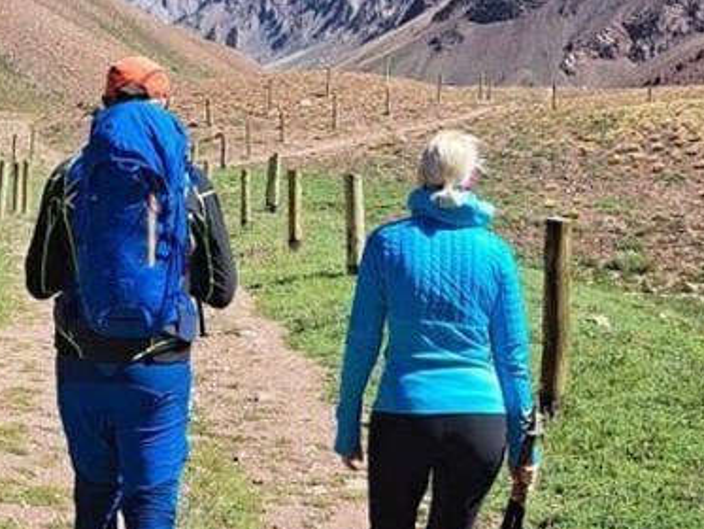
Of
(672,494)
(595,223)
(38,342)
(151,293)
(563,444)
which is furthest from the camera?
(595,223)

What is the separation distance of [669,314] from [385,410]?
52.0 ft

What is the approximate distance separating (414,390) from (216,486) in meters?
4.77

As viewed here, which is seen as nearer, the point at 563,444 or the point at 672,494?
the point at 672,494

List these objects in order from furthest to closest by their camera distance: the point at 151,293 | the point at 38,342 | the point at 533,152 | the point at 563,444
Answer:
the point at 533,152 > the point at 38,342 > the point at 563,444 > the point at 151,293

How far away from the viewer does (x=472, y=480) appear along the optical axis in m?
5.25

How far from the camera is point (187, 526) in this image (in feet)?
28.0

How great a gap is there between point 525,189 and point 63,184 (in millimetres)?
33949

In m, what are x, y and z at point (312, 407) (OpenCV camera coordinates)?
(-0.38, 1.36, 12.52)

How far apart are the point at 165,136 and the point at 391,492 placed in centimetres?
169

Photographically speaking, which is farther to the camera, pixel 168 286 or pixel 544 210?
pixel 544 210

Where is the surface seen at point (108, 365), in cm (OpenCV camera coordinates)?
(-92, 38, 487)

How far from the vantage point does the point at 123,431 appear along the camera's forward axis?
495 centimetres

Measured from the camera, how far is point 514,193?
37.5 meters

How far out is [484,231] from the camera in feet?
17.6

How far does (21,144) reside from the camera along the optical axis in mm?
54104

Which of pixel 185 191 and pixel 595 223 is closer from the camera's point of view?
pixel 185 191

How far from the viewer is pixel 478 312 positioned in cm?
524

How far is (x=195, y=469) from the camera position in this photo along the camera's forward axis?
10088 mm

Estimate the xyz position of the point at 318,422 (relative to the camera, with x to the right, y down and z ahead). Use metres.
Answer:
(-0.31, 1.43, 11.91)

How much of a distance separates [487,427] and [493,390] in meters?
0.15

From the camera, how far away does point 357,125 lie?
55.9 meters

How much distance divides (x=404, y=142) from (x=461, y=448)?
43246 mm
